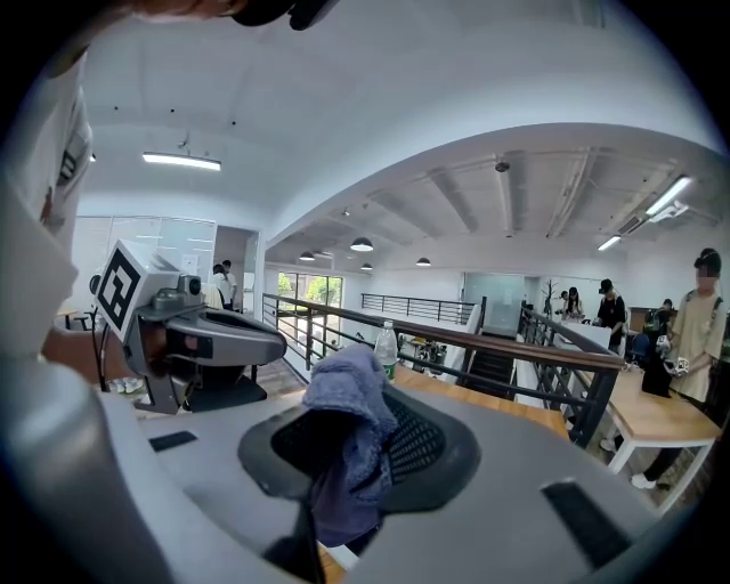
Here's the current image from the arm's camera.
1. Can you tell how far the surface at (412, 292) is from the camera?
630 cm
2. camera to the surface at (309, 365) distance pls
209 cm
3. Which one's further back, the surface at (496, 260) or the surface at (318, 300)?
The surface at (318, 300)
4. What's the distance from my viewpoint to the surface at (412, 243)?
608 cm
